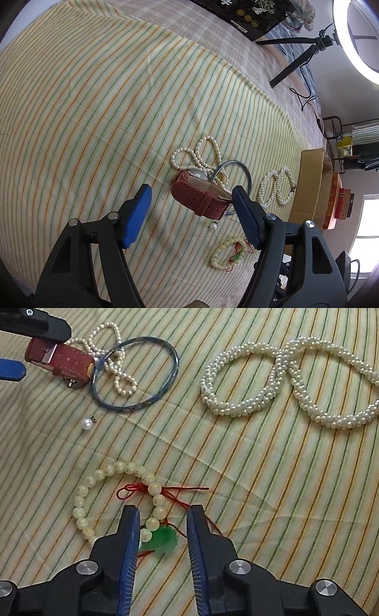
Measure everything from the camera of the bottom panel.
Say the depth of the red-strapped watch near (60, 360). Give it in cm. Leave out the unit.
17.5
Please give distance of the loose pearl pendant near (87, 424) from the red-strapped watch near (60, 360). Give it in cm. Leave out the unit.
5.0
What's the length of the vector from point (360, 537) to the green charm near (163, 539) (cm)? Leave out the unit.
11.5
